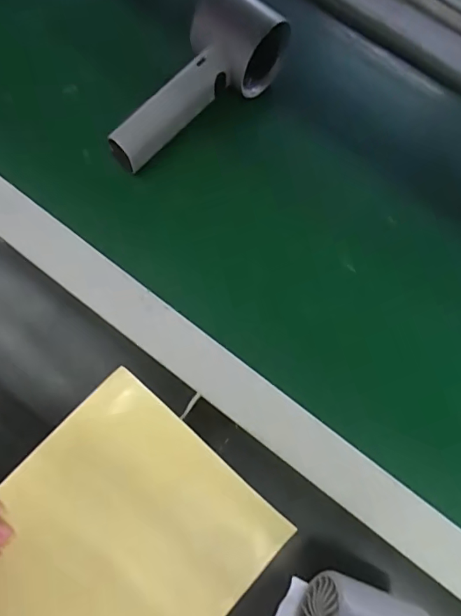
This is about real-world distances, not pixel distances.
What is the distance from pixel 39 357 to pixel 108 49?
0.490 m

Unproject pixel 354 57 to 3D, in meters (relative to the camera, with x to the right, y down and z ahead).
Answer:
(0.102, -0.206, 0.391)

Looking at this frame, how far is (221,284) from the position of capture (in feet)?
1.826

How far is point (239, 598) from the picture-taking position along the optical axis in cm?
26.7

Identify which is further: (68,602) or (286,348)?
(286,348)

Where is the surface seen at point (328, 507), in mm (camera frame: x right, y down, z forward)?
(61, 124, 283)

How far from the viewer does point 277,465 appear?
0.942ft

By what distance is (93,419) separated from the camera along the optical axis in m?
0.289

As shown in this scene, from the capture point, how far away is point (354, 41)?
0.388m

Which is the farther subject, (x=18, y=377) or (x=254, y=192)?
(x=254, y=192)

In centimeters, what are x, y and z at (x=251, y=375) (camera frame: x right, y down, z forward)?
(1.3, 4.4, 29.9)

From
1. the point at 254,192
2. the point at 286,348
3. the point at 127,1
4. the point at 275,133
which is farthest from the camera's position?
the point at 286,348

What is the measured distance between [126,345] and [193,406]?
0.060 metres

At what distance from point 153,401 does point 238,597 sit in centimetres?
12.7

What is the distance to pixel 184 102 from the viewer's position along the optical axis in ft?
1.129

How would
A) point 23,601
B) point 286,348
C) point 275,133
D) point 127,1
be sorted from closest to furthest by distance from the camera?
point 23,601 < point 275,133 < point 127,1 < point 286,348

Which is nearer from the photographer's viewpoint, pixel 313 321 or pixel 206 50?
pixel 206 50

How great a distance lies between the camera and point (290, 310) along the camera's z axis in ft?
1.988

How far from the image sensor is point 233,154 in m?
0.395

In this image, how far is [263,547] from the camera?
27.5 centimetres

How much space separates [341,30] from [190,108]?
144 mm

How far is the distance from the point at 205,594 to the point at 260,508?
0.195 ft

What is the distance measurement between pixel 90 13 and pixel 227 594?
1.950 ft
